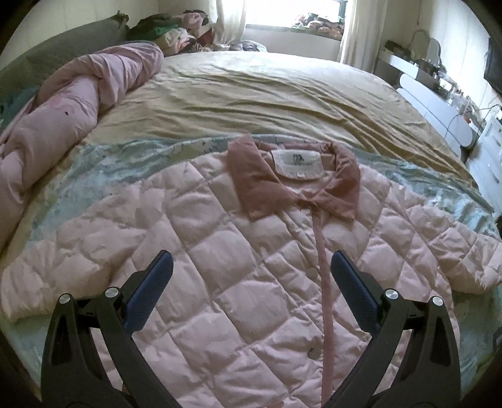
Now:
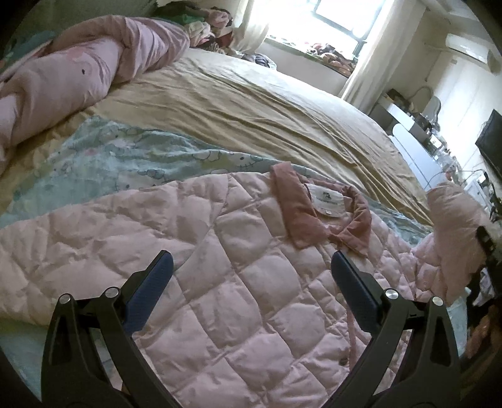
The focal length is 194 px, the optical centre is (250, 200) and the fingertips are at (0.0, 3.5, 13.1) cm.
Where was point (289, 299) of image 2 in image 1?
[239, 276]
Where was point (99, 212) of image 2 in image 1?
[85, 218]
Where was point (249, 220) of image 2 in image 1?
[198, 199]
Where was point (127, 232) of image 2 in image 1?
[100, 228]
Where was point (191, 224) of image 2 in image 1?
[145, 213]
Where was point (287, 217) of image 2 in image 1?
[240, 188]
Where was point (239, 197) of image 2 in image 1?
[190, 180]
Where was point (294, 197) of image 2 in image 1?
[248, 167]
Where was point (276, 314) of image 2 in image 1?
[224, 292]
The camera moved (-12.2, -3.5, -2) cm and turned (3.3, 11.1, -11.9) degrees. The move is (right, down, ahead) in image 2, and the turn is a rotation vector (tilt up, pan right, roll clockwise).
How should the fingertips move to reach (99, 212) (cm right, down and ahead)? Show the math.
Same point in image 1: (85, 218)
Lens distortion: too large to triangulate
Depth by eye ≈ 19.9 cm
Right of the camera ≈ -20.1 cm
Down from the camera ≈ 1.5 cm
Offset = (right, down, depth) − fingertips = (-20.1, 1.5, 19.9) − (0.0, 3.5, 13.1) = (-20.1, -2.0, 6.8) cm
Between the fingers? no
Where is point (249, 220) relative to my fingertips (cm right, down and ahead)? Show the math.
Same point in image 1: (198, 199)
Lens distortion: small
Corrected for the turn = (198, 199) rotated by (-3.3, -11.1, 11.9) degrees = (156, 195)
Shift in x = 156 − 249 = -93 px
Pixels from centre = 156 − 250 = -94 px
Depth = (focal length × move right − pixels from centre × move ahead) / shift = (194 × (-12.2) − (-94) × (-2)) / (-93) = (-2366.8 − 188) / (-93) = -2554.8 / (-93) = 27.5 cm
Right of the camera = (x − centre x) × depth / focal length = (249 − 250) × 27.5 / 194 = -0.1 cm
Down from the camera = (y − centre y) × depth / focal length = (220 − 200) × 27.5 / 194 = 2.8 cm
Offset = (right, down, depth) − fingertips = (-0.1, 2.8, 27.5) − (0.0, 3.5, 13.1) = (-0.1, -0.7, 14.4) cm
Between the fingers? no
